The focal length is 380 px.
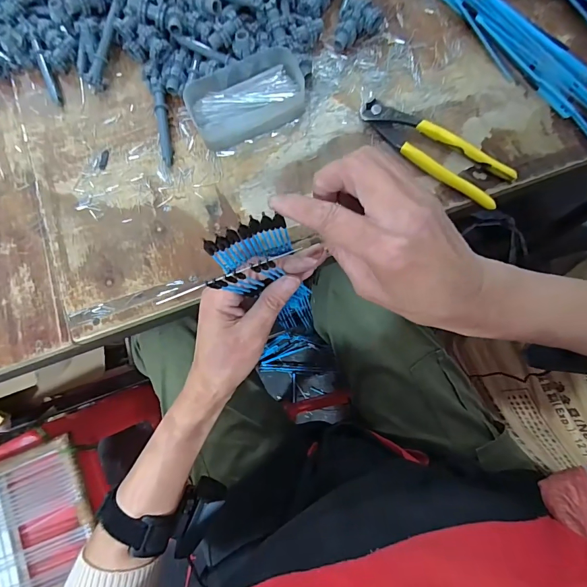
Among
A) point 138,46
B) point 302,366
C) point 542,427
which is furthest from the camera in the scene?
point 302,366

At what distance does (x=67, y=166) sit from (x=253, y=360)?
31.1 centimetres

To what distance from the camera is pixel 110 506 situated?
0.314 m

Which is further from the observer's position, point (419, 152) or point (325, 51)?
point (325, 51)

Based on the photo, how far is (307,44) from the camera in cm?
42.9

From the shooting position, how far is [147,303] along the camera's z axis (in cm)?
38.0

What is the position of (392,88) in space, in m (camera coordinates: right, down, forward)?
(0.109, -0.224, 0.420)

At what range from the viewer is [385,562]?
250 mm

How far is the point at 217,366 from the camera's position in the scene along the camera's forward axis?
0.297 m

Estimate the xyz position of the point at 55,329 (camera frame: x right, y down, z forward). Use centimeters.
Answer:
(-23.7, 3.6, 38.1)

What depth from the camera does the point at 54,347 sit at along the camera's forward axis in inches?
14.84

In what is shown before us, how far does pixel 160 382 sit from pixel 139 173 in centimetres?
23.2

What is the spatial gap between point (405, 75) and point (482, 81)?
0.274 feet

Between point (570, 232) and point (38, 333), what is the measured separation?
1103mm

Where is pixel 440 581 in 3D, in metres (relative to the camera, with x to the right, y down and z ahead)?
(0.086, 0.169, 0.222)

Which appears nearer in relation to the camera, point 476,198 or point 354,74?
point 476,198

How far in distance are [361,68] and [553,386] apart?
73.0 cm

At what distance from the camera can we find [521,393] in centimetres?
86.3

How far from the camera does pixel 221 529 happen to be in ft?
1.511

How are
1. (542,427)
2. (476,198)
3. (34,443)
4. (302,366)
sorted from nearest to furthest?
1. (476,198)
2. (34,443)
3. (542,427)
4. (302,366)

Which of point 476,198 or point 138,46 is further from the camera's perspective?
point 138,46

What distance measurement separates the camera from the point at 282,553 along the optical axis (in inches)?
11.75

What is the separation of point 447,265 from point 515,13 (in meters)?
0.371
